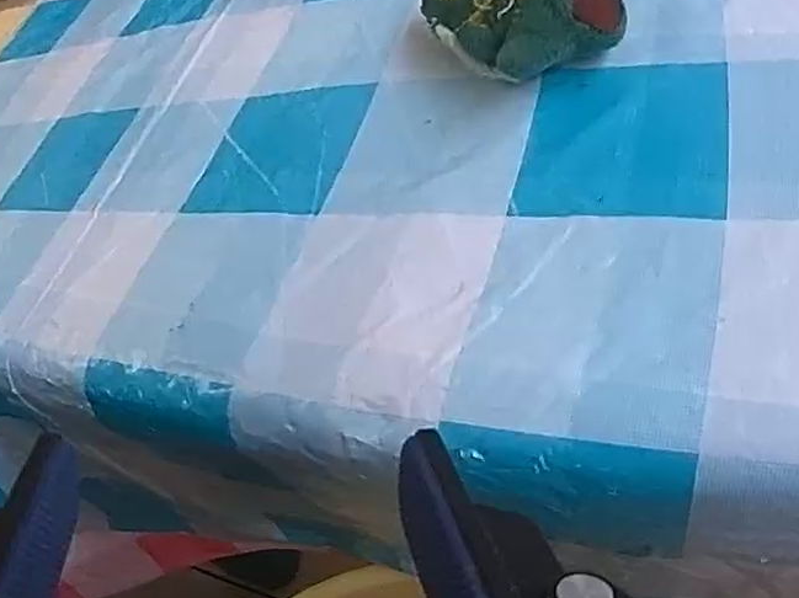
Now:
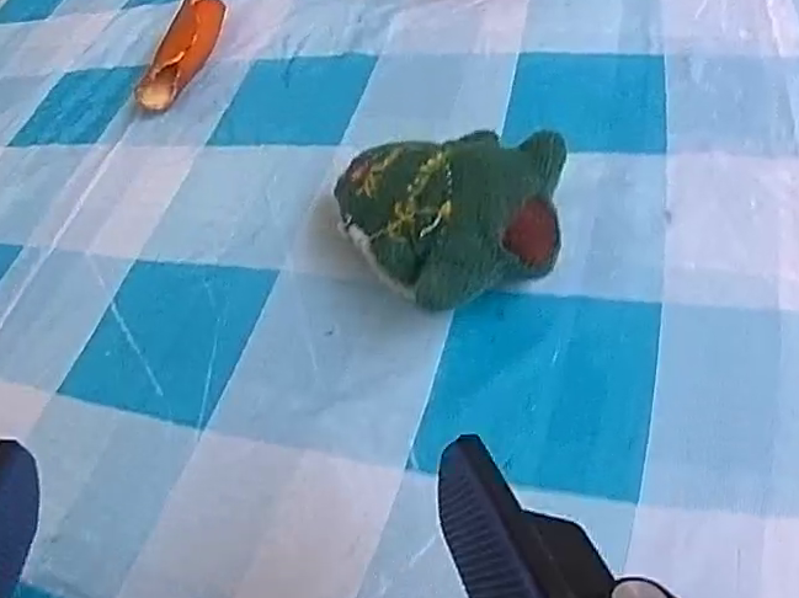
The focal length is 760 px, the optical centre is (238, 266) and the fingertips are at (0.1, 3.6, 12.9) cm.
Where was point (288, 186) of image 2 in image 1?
[380, 19]
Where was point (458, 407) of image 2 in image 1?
[548, 164]
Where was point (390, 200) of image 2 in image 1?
out of view
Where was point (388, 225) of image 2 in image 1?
[469, 17]
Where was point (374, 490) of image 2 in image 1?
[478, 237]
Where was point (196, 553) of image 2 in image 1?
[315, 316]
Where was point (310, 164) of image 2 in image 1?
[399, 0]
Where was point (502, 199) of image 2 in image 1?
out of view
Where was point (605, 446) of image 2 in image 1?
[686, 176]
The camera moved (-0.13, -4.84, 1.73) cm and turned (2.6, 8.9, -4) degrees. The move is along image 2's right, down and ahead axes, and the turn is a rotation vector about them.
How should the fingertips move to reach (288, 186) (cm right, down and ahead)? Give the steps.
In image 1: (380, 19)
Lens distortion: too large to triangulate
Depth by eye ~ 25.5 cm
Right of the camera = (x - centre x) * depth / focal length = (288 - 238) * 25.5 / 760 = 1.7 cm
Down from the camera = (y - centre y) * depth / focal length = (186 - 266) * 25.5 / 760 = -2.7 cm
Offset = (right, down, depth) - fingertips = (1.7, -2.7, 25.5) - (0.1, 3.6, 12.9) = (1.6, -6.3, 12.6) cm
Would the fingertips close on that exact spot? no
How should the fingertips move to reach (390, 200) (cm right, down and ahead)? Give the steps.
In image 1: out of view, so can't triangulate
Depth by eye ~ 20.2 cm
Right of the camera = (x - centre x) * depth / focal length = (390 - 238) * 20.2 / 760 = 4.0 cm
Down from the camera = (y - centre y) * depth / focal length = (200 - 266) * 20.2 / 760 = -1.8 cm
Offset = (right, down, depth) - fingertips = (4.0, -1.8, 20.2) - (0.1, 3.6, 12.9) = (3.9, -5.4, 7.3) cm
Would the fingertips close on that exact spot? no
